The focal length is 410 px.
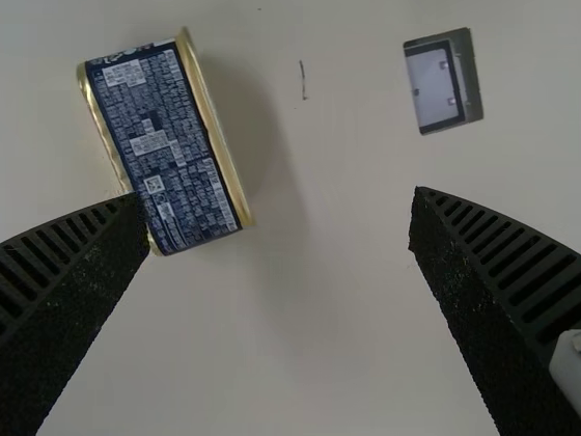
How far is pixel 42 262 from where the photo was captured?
8.9cm

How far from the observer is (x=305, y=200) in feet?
0.849

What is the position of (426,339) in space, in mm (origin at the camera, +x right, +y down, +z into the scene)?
(102, 91, 302)

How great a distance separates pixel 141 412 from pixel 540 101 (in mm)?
345

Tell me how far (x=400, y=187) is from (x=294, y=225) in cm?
7.7

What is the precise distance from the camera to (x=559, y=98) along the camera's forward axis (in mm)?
289

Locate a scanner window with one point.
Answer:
[438,82]

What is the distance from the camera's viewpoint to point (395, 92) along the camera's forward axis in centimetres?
25.8

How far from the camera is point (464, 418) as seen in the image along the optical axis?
0.326 meters

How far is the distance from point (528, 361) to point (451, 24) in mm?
253

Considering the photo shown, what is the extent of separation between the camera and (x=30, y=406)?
0.077 metres

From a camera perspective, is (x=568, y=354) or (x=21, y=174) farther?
(x=21, y=174)

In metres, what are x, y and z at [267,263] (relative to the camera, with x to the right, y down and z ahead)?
(-0.015, 0.029, 0.262)

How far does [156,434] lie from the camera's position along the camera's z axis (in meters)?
0.266

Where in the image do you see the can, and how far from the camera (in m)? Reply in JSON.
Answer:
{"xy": [163, 144], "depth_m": 0.178}

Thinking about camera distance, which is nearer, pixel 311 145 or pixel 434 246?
pixel 434 246

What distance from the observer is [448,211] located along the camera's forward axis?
10.6 cm

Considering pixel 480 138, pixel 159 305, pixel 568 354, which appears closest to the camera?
pixel 568 354

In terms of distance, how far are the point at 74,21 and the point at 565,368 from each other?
0.820 ft
